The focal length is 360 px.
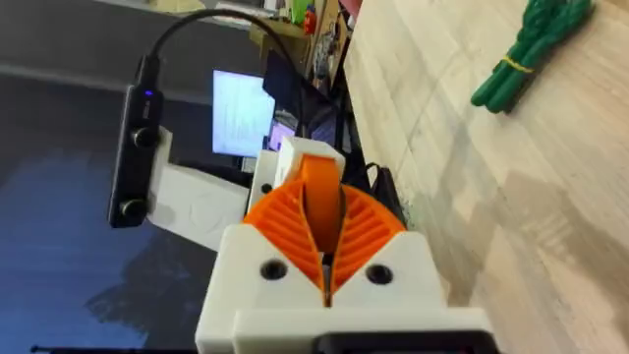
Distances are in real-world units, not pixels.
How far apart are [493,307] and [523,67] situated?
0.185m

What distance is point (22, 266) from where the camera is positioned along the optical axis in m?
1.889

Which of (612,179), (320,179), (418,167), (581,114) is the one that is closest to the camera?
(320,179)

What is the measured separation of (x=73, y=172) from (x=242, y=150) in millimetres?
1153

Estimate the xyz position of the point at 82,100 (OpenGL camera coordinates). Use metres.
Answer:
(-1.690, 0.509, -2.563)

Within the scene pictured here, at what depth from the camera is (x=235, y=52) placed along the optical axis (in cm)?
267.8

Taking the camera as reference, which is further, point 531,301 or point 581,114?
point 531,301

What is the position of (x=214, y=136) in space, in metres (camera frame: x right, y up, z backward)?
(-0.556, 0.192, -1.924)

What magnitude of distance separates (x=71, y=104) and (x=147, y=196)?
276.4 cm

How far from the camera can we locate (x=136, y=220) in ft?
1.046

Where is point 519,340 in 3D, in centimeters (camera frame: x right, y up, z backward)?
(14.3, -12.0, -25.5)

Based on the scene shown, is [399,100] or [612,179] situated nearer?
[612,179]

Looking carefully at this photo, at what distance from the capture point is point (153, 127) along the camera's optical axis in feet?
1.026

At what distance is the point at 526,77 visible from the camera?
27.0 cm

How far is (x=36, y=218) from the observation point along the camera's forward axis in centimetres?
203.9

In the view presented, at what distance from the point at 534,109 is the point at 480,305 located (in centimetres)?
16.3

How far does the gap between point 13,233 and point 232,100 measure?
1.442 metres

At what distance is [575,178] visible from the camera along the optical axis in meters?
0.228

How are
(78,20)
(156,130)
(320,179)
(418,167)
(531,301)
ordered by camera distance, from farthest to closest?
(78,20)
(418,167)
(156,130)
(531,301)
(320,179)

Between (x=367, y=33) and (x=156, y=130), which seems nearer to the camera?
(x=156, y=130)

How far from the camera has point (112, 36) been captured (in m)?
2.542

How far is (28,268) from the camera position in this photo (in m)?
1.889

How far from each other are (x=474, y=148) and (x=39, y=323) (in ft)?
7.303
